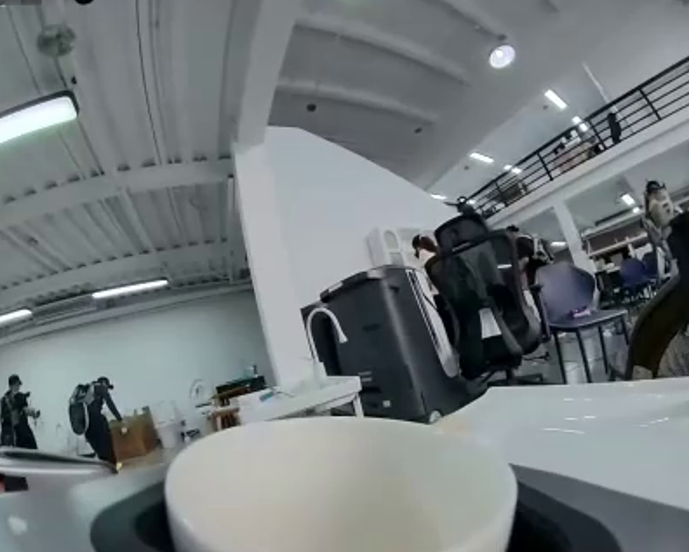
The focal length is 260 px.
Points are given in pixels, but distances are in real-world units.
Input: How far are the point at <138, 251> and the point at <326, 171> from each other?
Output: Looks like 2.82 m.
Input: The point at <348, 180> and the point at <362, 389>: which is further from the camera?
Output: The point at <348, 180>, by depth.
Input: Depth estimate for the point at <155, 124>, please.
Output: I'd estimate 1.73 m.
